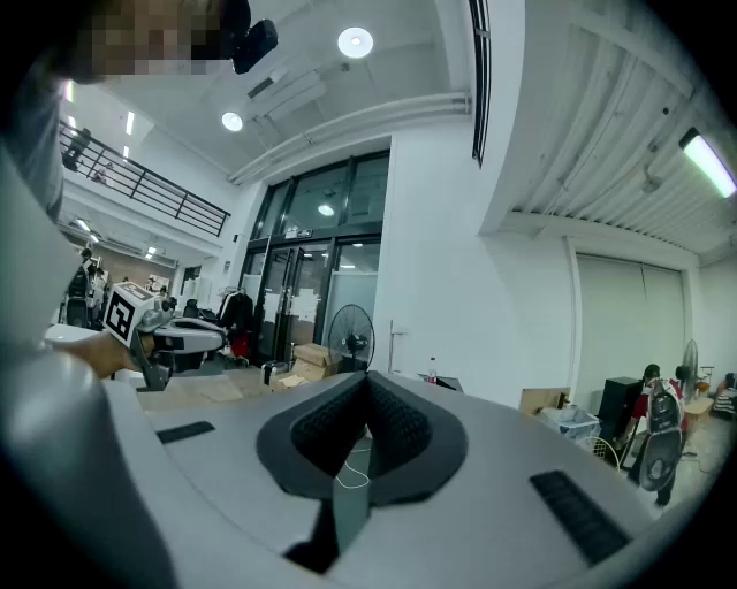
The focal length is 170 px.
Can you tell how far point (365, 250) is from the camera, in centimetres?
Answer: Around 265.7cm.
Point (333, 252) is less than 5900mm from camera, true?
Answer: Yes.
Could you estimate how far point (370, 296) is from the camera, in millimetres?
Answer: Around 2413mm.
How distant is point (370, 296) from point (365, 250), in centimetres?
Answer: Around 75.1cm.
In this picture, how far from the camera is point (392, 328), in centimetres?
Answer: Around 186.6cm.
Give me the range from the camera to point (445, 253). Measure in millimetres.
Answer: Around 1822mm.
